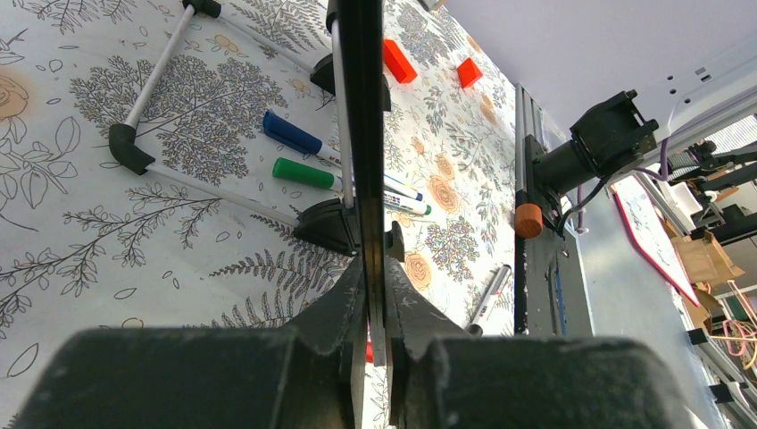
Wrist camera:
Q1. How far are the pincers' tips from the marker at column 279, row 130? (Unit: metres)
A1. about 0.142 m

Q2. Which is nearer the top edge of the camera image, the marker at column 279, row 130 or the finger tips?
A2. the marker at column 279, row 130

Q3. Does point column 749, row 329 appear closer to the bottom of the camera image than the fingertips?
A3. yes

